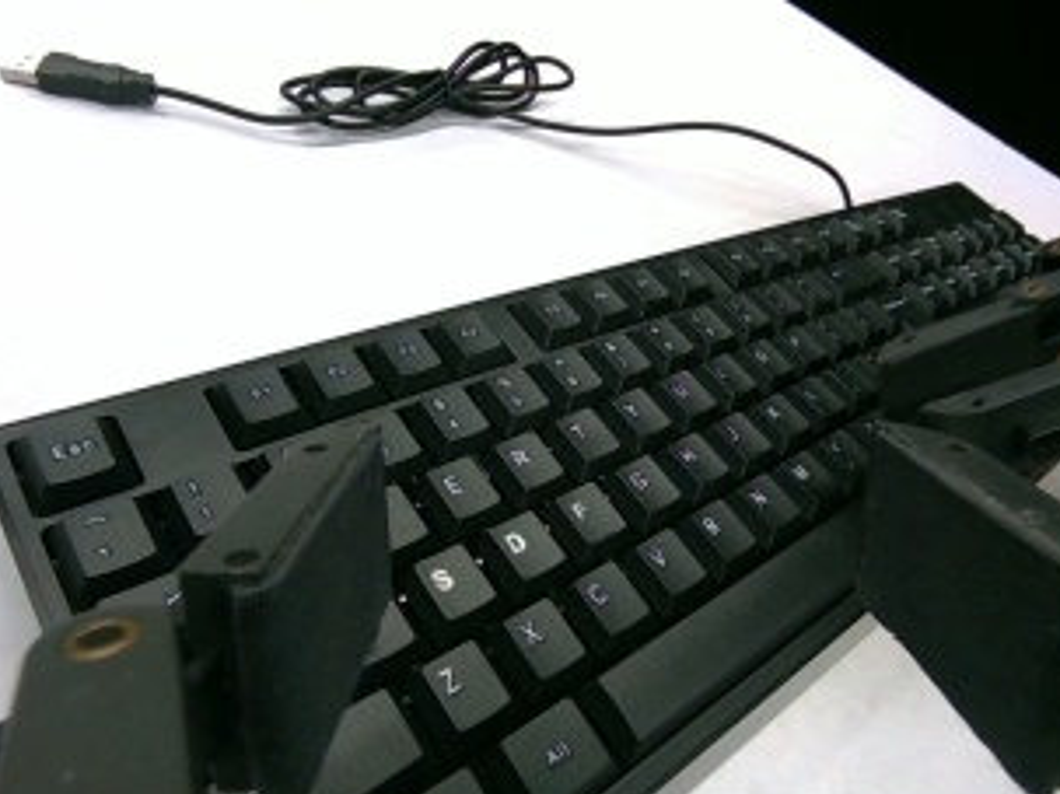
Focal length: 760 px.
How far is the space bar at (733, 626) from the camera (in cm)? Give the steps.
Physical size ≈ 1.6 cm
Endpoints: (715, 601), (757, 661)
Size in the image = √((757 − 715)² + (661 − 601)²) = 73 px
Depth = focal length × physical size / size in the image = 760 × 1.6 / 73 = 16.7 cm
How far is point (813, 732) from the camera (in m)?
0.18
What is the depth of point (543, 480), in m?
0.18
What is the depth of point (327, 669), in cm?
7.9
